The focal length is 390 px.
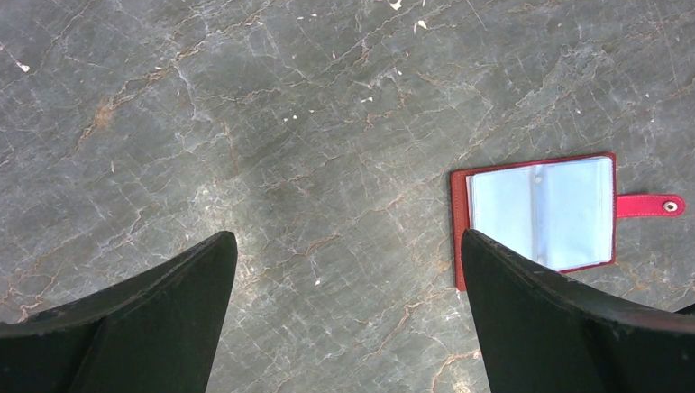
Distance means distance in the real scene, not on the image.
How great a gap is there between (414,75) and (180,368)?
269 millimetres

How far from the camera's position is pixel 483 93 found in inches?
12.60

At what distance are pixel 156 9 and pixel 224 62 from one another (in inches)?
2.25

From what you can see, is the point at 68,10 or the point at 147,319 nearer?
the point at 147,319

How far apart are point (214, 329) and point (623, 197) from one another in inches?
14.76

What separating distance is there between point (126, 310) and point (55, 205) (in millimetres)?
260

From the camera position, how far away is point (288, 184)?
0.304 m

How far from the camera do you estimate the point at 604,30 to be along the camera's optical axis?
13.03 inches

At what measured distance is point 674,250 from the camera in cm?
37.2

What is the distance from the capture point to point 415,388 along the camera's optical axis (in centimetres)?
34.5

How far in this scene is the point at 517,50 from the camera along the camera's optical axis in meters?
0.320

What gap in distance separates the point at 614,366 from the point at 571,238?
1.050 ft

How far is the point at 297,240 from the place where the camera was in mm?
311

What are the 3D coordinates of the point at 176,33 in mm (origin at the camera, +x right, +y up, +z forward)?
(-123, 116, 277)

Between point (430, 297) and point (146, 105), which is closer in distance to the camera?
point (146, 105)

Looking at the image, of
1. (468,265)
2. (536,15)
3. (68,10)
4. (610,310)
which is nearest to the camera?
(610,310)

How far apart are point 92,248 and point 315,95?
0.199m

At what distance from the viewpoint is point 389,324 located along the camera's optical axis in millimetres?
333

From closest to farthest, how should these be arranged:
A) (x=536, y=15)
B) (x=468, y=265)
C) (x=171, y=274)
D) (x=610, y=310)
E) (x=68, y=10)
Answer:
(x=610, y=310), (x=171, y=274), (x=468, y=265), (x=68, y=10), (x=536, y=15)

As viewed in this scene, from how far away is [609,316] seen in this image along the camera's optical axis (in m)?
0.069

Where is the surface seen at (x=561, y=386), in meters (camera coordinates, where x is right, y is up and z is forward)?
(0.043, -0.038, 0.078)

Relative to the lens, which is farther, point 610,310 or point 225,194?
point 225,194

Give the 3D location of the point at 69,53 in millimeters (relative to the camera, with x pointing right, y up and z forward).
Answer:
(-192, 99, 268)
